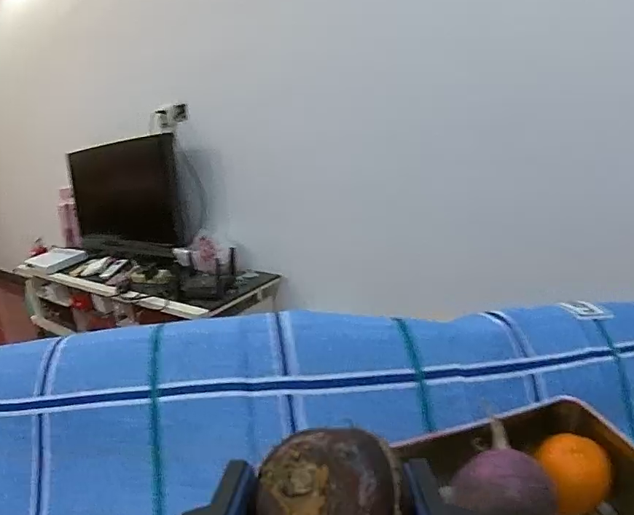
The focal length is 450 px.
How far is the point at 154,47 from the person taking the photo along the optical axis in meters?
1.67

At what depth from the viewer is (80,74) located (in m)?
1.99

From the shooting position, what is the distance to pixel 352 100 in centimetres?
129.8

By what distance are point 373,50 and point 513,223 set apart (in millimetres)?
636

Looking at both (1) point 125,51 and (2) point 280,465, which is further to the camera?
(1) point 125,51

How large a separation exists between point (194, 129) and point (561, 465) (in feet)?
5.58

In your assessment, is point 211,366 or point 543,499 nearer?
point 543,499

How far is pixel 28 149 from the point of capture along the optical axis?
2.47 m

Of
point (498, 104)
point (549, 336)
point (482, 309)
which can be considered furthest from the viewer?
point (482, 309)

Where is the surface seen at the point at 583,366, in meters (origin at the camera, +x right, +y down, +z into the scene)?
(0.181, 0.065, 0.257)

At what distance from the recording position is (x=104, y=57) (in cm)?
185.1

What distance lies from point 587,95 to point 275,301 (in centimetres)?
123.7

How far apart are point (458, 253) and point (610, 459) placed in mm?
1086

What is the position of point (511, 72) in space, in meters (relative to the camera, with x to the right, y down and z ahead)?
(0.492, -0.514, 1.029)

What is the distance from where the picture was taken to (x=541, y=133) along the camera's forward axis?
102.9 centimetres

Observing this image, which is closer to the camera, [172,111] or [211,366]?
[211,366]

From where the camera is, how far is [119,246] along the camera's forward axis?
1841 mm

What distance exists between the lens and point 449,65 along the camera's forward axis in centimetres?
111.6

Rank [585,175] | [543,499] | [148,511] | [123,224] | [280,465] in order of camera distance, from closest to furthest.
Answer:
[280,465] < [543,499] < [148,511] < [585,175] < [123,224]

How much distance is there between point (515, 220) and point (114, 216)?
5.197ft

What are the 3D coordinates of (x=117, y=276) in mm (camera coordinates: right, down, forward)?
(-789, 45, 1655)

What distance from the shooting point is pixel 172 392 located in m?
0.24

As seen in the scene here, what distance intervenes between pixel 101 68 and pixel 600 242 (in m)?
2.17
